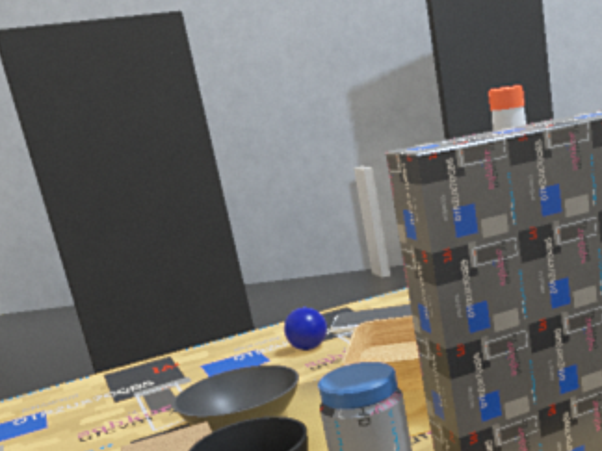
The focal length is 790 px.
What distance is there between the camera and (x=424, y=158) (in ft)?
1.77

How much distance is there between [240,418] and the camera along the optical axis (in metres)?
0.78

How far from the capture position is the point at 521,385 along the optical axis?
584 millimetres

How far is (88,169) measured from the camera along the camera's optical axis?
2.27 metres

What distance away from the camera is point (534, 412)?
0.59 meters

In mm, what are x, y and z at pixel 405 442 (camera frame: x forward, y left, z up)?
(570, -76, -161)

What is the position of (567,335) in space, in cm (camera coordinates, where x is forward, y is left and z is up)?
(59.1, -20.7, -8.4)

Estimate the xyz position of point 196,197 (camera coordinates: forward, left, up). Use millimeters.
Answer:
(2367, 291, 72)

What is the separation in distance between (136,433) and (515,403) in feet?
1.52

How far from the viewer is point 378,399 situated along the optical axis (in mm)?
553

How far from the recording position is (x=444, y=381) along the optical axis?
57.6 centimetres

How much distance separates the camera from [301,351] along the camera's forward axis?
1048mm

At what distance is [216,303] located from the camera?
7.918 ft
